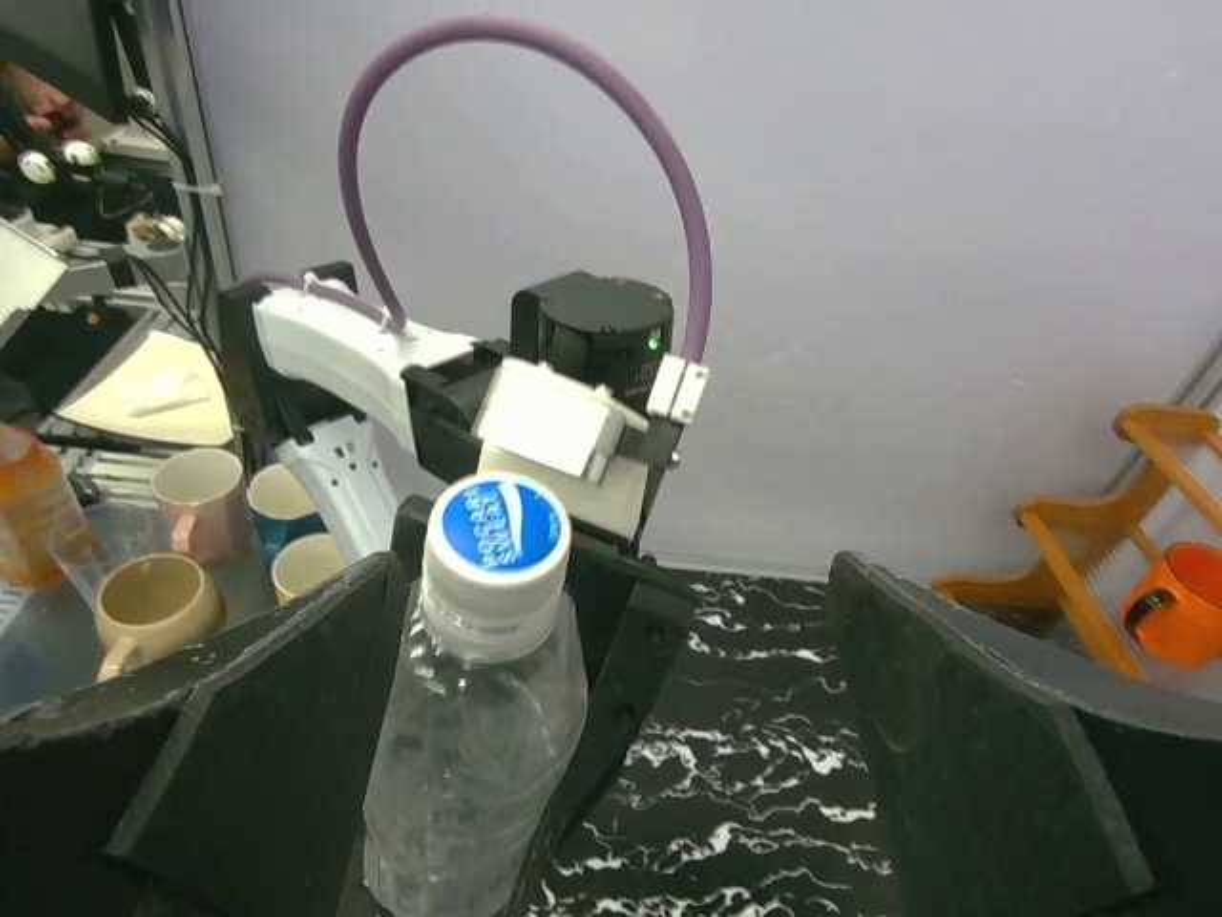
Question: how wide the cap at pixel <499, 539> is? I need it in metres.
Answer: 0.029 metres.

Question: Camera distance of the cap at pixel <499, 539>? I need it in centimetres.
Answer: 15.2 centimetres.

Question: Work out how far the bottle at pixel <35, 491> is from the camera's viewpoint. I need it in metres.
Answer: 0.691 metres.

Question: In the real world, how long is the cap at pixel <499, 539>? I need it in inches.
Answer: 1.6 inches.

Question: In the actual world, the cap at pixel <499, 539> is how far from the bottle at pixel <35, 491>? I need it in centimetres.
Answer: 74.9 centimetres.

